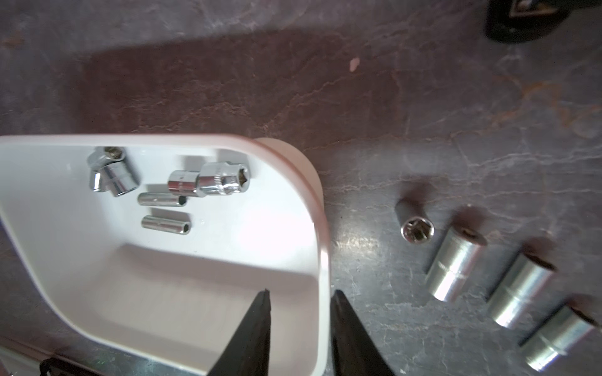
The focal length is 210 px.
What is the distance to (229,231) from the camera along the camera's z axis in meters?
0.189

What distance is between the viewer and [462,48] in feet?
0.373

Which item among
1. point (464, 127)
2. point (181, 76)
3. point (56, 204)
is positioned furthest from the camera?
point (56, 204)

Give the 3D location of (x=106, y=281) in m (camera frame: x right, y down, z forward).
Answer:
(-0.188, 0.089, 0.208)

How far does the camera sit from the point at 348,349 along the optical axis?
6.5 centimetres

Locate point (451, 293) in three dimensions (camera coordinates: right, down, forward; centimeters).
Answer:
(10.2, 6.7, 14.0)

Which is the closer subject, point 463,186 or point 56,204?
point 463,186

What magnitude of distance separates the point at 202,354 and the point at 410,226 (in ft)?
0.577

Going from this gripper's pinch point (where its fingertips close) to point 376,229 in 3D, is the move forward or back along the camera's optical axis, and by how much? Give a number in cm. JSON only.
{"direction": "forward", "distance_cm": 6.3}

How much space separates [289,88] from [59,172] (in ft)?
0.663

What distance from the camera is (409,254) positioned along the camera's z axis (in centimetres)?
15.8

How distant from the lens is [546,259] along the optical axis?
0.136m

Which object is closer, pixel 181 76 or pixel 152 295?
pixel 181 76

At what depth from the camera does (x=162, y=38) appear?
0.501ft

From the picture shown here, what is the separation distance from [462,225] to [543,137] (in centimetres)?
6.1

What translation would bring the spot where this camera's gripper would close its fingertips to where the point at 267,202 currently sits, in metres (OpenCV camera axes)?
(-0.025, -0.037, 0.075)

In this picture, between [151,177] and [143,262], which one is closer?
[151,177]

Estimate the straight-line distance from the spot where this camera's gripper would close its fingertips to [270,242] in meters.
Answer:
0.090

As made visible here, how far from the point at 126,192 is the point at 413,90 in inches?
9.43

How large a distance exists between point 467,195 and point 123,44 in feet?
0.876

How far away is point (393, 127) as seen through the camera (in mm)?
134

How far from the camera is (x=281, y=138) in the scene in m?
0.154

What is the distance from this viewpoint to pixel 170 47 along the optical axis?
6.05 inches

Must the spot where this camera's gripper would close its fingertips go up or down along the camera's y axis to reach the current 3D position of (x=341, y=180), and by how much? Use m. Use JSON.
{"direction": "up", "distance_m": 0.054}

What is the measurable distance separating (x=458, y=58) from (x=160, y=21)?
19.3 cm

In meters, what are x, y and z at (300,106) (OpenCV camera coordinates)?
(0.002, -0.050, 0.144)

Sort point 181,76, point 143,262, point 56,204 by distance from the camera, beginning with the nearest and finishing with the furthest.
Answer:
point 181,76 → point 56,204 → point 143,262
